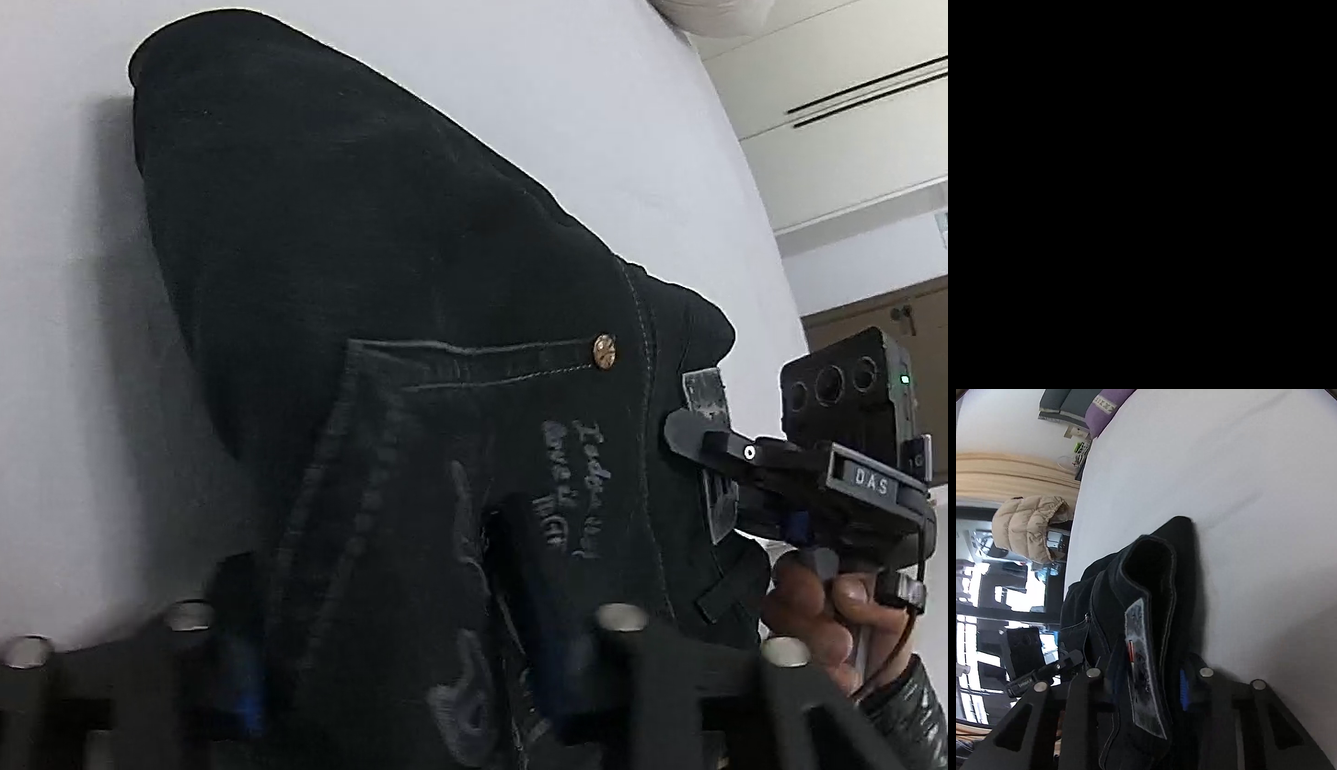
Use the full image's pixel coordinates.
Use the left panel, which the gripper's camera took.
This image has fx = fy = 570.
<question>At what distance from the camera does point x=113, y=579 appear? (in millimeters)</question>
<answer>The depth is 82mm.</answer>
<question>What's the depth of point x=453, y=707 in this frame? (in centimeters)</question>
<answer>Point x=453, y=707 sits about 7.8cm away.</answer>
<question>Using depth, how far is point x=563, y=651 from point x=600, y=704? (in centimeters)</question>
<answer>Best guess: 1.0cm.</answer>
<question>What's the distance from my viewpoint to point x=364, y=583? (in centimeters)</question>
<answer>The depth is 8.2cm.</answer>
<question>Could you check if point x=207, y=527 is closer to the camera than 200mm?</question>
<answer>Yes.</answer>
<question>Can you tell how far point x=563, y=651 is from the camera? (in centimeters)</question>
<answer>7.7cm, roughly.</answer>
